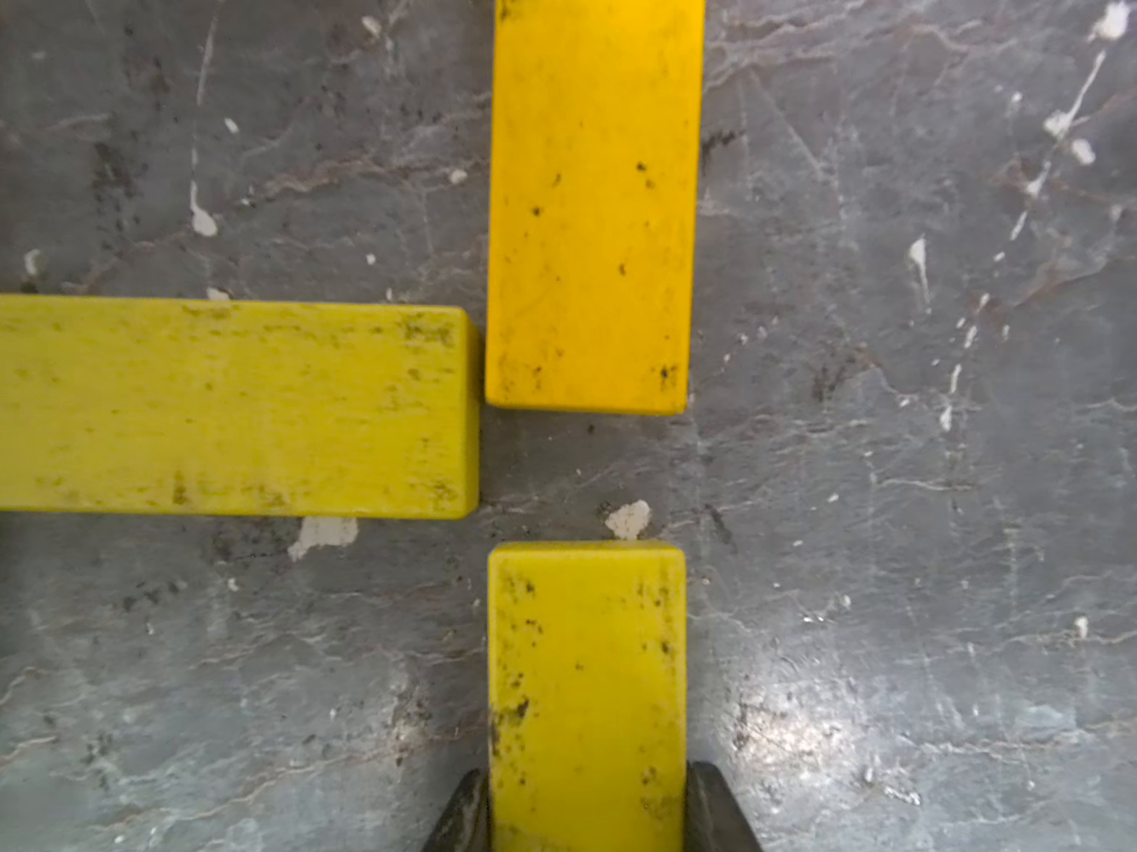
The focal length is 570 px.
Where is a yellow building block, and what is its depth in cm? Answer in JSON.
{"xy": [595, 118], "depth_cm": 7.9}
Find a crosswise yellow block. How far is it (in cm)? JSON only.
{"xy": [49, 402], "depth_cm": 8.0}
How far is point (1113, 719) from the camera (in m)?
0.105
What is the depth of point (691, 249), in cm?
8.1
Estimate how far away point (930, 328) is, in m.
0.098
